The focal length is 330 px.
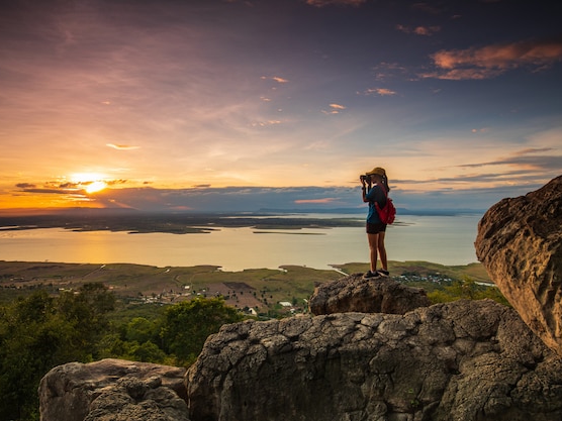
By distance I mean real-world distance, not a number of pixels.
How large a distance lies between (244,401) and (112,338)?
28.5 m

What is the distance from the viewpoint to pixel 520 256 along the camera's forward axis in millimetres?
5826

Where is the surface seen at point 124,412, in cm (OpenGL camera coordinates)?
(-305, -395, -634)

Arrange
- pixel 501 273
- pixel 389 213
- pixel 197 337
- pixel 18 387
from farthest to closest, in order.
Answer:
pixel 197 337
pixel 18 387
pixel 389 213
pixel 501 273

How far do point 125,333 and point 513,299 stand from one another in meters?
38.5

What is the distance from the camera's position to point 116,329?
120 feet

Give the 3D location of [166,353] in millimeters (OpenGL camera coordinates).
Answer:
(-10878, -13604, -30904)

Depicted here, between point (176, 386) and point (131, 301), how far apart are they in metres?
69.3

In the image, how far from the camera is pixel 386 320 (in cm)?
769

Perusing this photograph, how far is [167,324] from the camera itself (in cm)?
3056

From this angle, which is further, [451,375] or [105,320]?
[105,320]

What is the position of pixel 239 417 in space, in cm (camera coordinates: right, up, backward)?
(-85, -418, -664)

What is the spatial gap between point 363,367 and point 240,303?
203ft

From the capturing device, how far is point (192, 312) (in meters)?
29.9

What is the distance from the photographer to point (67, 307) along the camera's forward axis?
27.2 meters

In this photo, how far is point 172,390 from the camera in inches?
302

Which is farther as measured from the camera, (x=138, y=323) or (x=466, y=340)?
(x=138, y=323)

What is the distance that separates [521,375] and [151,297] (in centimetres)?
7606

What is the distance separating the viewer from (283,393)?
6.72 meters

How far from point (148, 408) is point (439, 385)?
18.7 ft

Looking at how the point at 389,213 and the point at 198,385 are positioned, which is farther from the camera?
the point at 389,213

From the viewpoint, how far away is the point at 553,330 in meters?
5.43

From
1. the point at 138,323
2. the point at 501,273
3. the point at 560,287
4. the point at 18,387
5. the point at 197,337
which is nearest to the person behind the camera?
the point at 560,287
